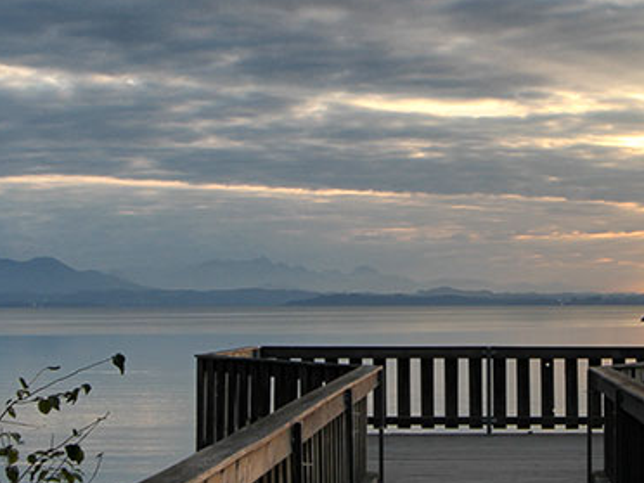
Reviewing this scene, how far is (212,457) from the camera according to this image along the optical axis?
4.76m

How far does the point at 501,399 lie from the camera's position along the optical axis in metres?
16.0

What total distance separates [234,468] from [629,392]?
10.8ft

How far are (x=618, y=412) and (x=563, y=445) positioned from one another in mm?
6509

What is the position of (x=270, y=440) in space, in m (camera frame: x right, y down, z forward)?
(-0.20, 0.82, 5.63)

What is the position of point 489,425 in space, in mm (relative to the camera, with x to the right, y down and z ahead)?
(2000, 2194, 16005)

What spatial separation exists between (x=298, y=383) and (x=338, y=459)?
249 centimetres

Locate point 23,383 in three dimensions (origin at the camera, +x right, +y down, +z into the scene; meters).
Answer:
(-1.65, 0.79, 7.84)

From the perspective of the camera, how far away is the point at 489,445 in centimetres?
1538

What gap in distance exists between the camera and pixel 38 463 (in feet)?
24.9

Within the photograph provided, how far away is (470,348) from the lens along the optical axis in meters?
15.7

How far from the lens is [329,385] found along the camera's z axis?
7.81 meters

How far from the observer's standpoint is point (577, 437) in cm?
1617

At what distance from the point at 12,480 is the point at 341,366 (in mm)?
4423

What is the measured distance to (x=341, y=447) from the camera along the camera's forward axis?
8.71m

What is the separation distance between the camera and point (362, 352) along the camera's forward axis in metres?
14.8
